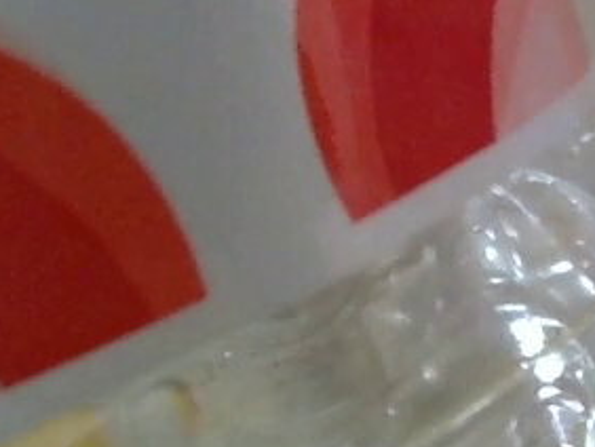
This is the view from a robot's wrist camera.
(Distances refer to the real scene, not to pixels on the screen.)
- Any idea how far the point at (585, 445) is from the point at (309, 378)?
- 0.042 m
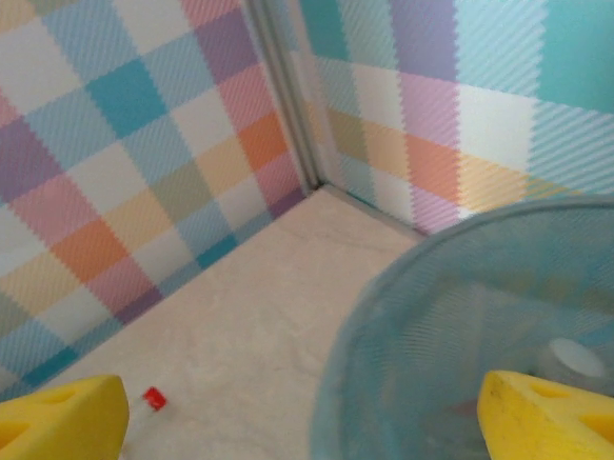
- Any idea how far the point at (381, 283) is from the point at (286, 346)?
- 0.352 m
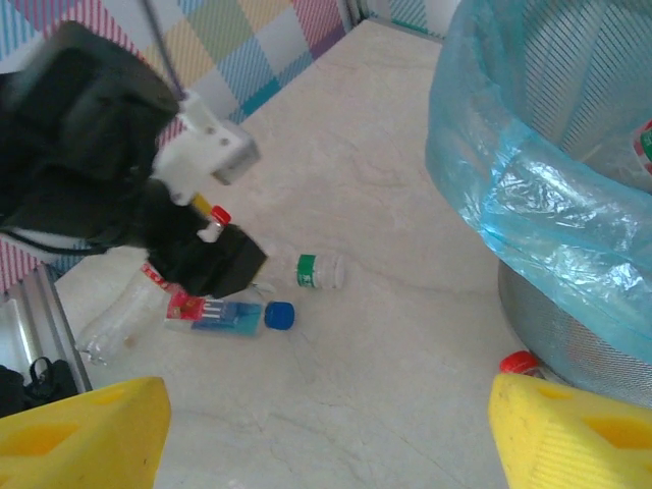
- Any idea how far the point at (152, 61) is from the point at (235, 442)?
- 0.548 m
